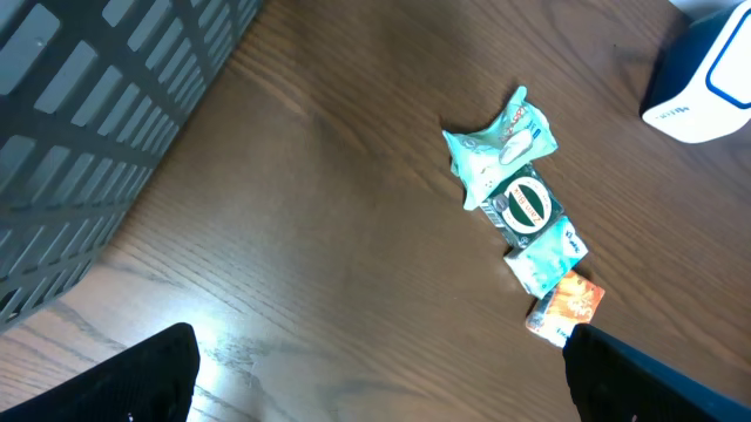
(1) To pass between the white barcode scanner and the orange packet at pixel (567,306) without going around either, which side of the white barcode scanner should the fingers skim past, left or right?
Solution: Left.
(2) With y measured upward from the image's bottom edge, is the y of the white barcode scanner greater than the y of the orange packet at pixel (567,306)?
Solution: Yes.
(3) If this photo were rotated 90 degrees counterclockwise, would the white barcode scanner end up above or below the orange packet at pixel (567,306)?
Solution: Above.
